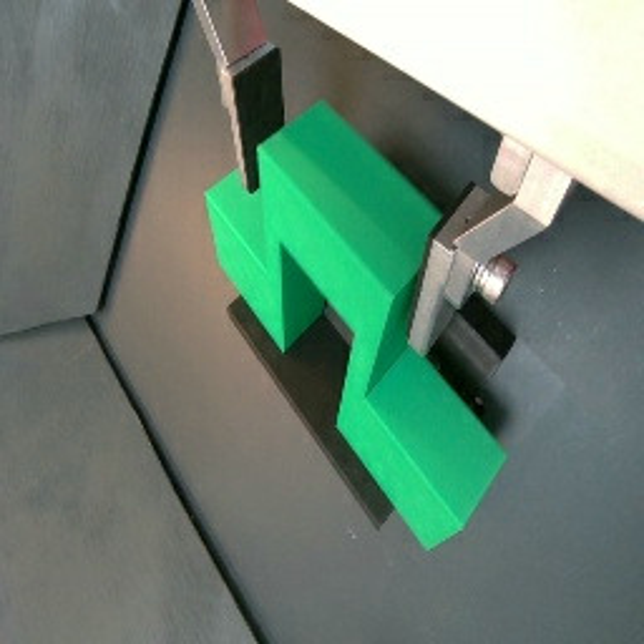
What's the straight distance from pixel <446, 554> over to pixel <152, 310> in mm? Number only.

254

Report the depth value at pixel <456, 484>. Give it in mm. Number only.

145

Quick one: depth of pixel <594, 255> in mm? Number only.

160

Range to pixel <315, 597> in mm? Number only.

254

